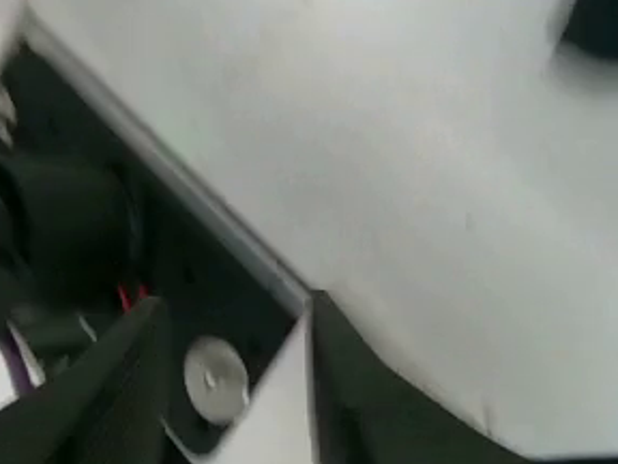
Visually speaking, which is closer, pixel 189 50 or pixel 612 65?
pixel 612 65

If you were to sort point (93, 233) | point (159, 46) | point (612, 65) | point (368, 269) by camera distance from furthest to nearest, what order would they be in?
point (159, 46) → point (93, 233) → point (368, 269) → point (612, 65)

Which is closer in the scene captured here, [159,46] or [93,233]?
[93,233]

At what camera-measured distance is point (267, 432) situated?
1.032 feet

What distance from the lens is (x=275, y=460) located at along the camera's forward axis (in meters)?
0.313

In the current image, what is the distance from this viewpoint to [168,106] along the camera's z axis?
34.0cm

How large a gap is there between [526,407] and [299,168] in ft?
0.368

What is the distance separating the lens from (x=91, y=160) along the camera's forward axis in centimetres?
36.0

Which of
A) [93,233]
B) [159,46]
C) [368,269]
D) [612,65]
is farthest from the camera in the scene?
[159,46]

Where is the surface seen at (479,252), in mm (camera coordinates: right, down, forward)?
(53, 6, 269)

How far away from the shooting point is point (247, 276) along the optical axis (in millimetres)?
315

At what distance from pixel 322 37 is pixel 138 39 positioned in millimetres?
93

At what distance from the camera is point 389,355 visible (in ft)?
0.943

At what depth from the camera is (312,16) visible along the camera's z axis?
0.301 meters

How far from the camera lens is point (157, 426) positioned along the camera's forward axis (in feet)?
0.409

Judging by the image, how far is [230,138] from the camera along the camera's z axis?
32.4cm

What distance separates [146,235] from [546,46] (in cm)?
17.1

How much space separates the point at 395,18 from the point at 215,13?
0.262 ft

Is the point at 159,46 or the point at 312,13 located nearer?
the point at 312,13

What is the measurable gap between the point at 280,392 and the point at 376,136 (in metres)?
0.099

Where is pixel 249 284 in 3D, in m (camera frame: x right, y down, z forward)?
(-0.022, 0.019, 0.315)

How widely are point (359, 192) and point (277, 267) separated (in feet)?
0.145

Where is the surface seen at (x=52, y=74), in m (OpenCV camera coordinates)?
(-0.118, -0.072, 0.379)
